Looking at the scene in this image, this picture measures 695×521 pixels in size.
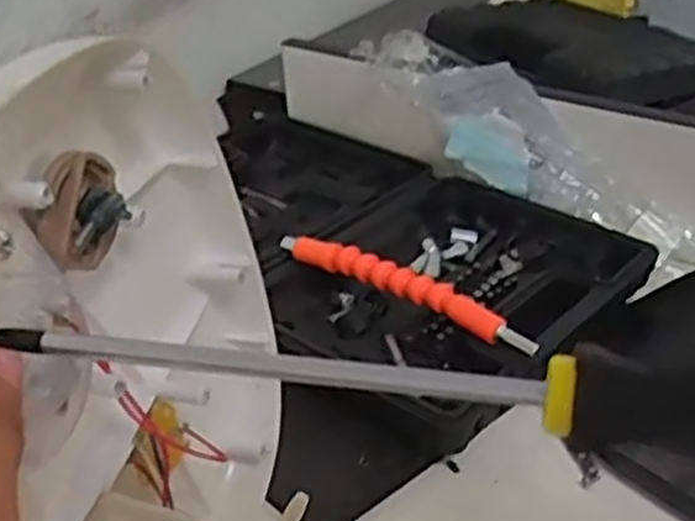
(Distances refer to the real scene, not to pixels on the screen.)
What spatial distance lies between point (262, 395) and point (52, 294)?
6.92 inches

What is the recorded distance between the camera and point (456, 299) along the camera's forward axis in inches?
18.19

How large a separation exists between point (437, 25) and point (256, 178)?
215 millimetres

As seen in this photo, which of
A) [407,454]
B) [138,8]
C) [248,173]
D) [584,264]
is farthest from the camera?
[138,8]

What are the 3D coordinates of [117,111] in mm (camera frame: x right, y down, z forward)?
(-75, -48, 314)

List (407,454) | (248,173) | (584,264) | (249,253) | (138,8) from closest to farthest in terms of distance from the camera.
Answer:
1. (249,253)
2. (407,454)
3. (584,264)
4. (248,173)
5. (138,8)

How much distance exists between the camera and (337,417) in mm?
440

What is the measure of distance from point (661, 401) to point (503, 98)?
0.427 metres

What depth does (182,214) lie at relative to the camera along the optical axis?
0.356 m

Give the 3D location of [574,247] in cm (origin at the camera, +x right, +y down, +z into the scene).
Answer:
(14.1, -0.8, 54.6)

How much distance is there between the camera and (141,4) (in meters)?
0.796

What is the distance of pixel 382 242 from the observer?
569mm

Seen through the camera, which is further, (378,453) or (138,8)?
(138,8)

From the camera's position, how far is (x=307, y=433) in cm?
43.5

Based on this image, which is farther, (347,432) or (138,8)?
(138,8)

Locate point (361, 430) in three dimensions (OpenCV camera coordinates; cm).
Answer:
(0.7, 8.4, 43.8)

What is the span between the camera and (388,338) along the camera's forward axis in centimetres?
46.7

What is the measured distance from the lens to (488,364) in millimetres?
444

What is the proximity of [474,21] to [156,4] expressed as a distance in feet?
0.881

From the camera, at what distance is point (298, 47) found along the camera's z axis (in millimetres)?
684

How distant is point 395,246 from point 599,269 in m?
0.128

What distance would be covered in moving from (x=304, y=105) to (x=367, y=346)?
10.93 inches

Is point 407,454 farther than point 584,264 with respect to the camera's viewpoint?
No
